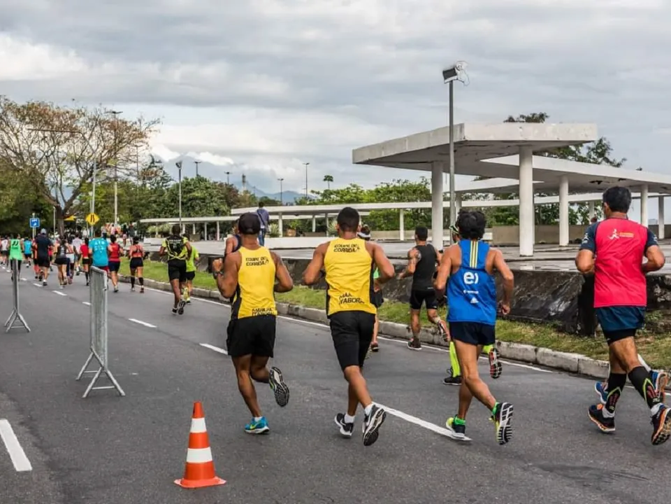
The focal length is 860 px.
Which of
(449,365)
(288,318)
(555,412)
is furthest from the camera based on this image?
(288,318)

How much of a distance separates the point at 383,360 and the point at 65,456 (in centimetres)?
600

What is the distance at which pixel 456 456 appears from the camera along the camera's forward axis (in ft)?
21.3

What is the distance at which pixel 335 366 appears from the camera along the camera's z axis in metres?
11.2

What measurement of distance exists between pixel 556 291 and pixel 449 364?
3.01 m

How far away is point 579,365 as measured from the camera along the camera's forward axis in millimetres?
11067

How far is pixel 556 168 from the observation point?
137ft

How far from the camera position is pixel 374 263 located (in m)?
7.42

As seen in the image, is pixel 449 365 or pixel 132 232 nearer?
pixel 449 365

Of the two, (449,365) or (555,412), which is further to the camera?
(449,365)

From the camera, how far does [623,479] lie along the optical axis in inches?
233

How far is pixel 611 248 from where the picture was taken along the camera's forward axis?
7158 mm

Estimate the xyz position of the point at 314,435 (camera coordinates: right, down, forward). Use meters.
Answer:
(-0.18, 1.53, 7.22)

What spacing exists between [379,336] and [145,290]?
1337cm

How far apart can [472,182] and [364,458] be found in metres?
50.1

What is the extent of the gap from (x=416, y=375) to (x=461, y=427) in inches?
137

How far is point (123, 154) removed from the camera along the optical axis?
5304 cm

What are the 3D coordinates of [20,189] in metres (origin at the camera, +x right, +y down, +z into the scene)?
(-19.95, -3.96, 54.54)

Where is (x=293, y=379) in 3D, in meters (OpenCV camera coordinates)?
(-0.49, 1.49, 10.12)

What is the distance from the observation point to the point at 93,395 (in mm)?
9052

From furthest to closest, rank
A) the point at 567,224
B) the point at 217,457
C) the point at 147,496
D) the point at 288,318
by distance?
the point at 567,224
the point at 288,318
the point at 217,457
the point at 147,496

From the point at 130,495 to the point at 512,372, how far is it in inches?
258

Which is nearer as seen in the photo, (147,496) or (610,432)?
(147,496)
